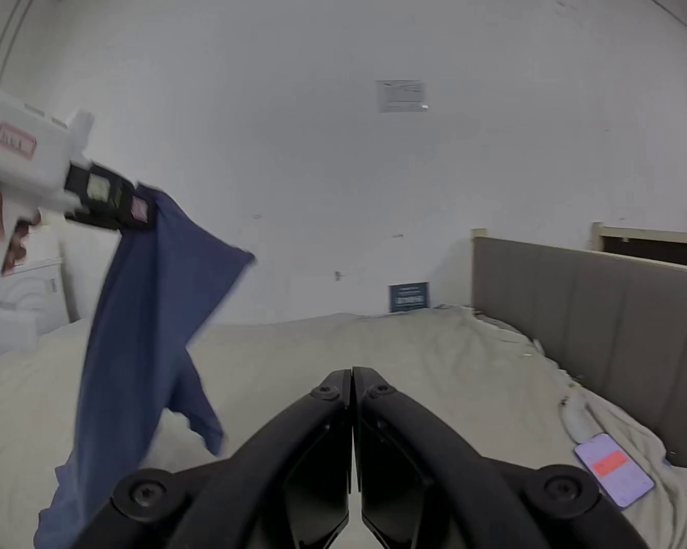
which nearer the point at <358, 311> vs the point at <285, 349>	the point at <285, 349>
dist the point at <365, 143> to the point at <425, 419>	124.9 cm
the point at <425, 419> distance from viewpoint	7.4 cm
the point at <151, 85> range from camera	109.3 cm
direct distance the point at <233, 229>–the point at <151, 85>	92.8 cm
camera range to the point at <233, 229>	123.3 cm
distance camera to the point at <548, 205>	120.7 cm
